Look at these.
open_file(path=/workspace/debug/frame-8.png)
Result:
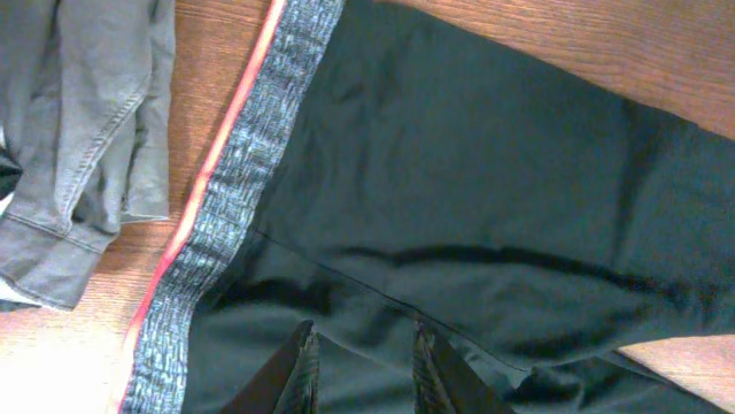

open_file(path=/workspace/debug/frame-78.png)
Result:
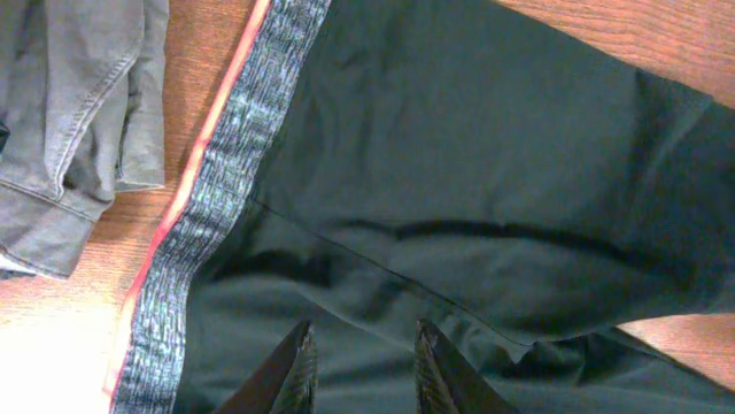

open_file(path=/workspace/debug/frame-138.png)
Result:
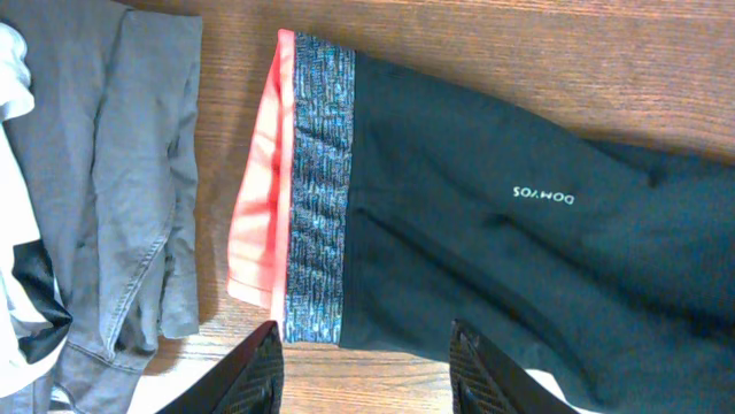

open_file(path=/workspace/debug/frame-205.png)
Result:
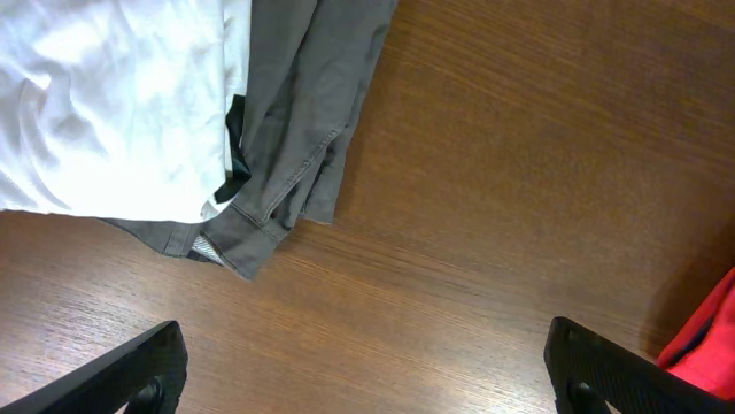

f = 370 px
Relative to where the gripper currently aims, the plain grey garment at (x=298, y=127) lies 0.047 meters left and 0.011 meters up.
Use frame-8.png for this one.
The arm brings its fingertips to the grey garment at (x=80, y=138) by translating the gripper 0.158 meters left, 0.017 meters up and 0.128 meters forward.
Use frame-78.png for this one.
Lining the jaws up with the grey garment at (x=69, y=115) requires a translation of 0.156 meters left and 0.031 meters up.
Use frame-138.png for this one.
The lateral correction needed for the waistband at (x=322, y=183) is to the left.
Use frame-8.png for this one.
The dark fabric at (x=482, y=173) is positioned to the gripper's right.
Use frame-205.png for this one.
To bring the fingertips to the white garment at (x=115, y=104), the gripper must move 0.140 meters left, 0.034 meters up and 0.138 meters forward.
